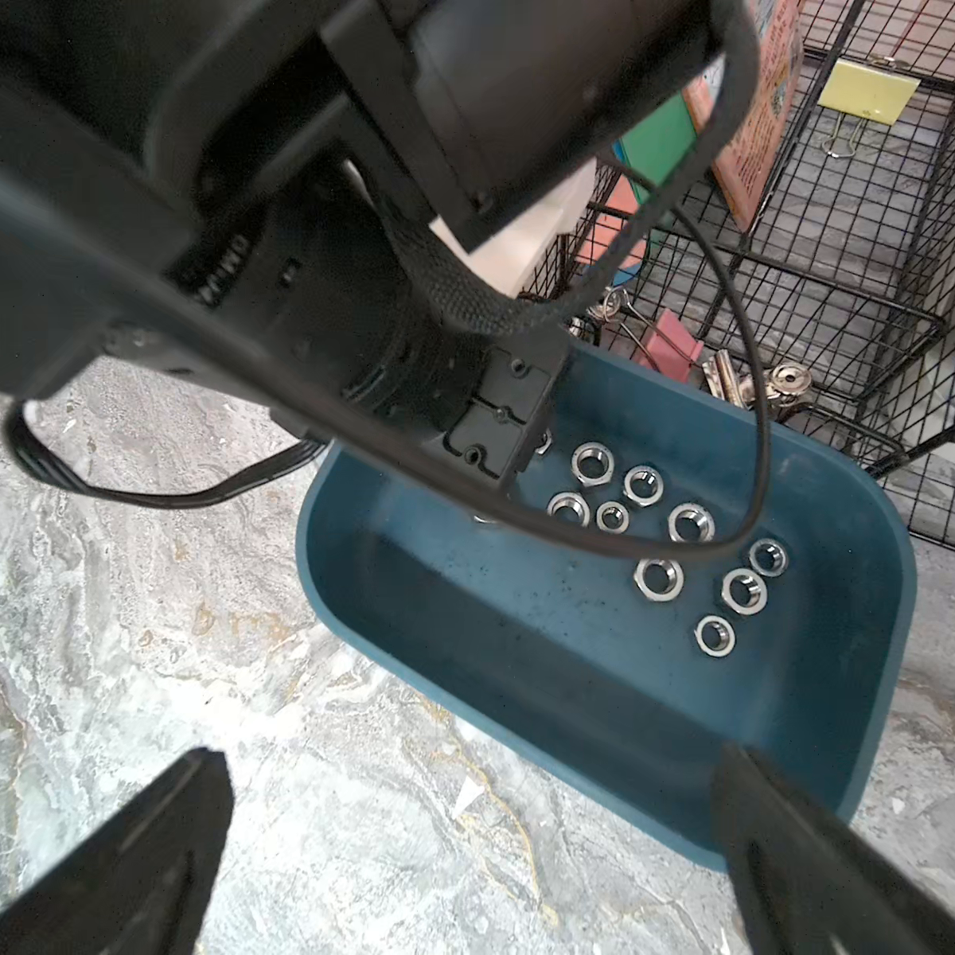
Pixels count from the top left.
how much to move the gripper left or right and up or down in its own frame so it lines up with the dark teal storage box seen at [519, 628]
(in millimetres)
right 20 / down 108
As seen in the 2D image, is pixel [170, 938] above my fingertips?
no
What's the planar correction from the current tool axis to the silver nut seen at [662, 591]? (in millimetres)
right 95 / down 90
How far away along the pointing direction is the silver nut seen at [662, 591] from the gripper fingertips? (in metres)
0.163
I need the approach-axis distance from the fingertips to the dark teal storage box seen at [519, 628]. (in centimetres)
15.7
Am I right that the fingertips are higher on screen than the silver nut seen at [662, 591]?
no
